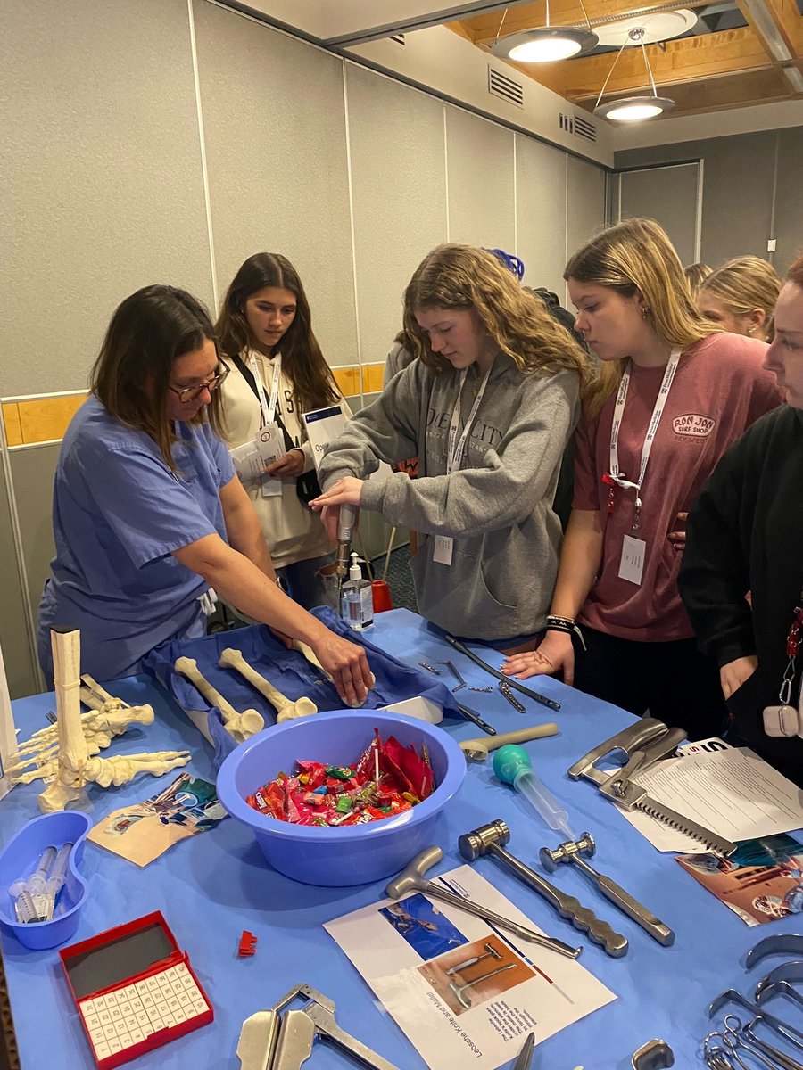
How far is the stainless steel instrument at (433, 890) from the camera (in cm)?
99.1
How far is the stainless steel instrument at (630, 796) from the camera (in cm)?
123.6
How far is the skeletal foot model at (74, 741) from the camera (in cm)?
120.6
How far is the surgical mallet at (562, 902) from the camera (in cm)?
99.5
